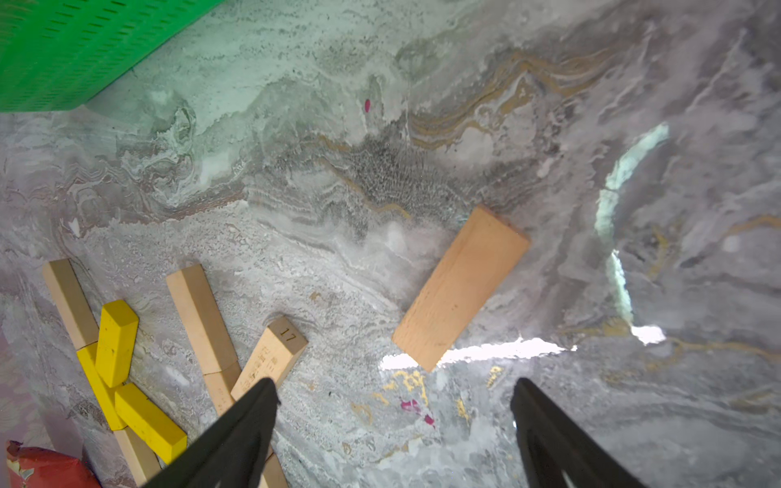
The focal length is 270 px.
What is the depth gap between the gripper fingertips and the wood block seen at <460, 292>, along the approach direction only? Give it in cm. 3.4
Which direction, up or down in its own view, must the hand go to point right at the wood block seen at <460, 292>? up
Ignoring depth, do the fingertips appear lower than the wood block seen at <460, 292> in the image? yes
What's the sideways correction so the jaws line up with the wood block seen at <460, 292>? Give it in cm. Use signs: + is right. 2.9
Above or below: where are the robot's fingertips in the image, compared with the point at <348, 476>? above
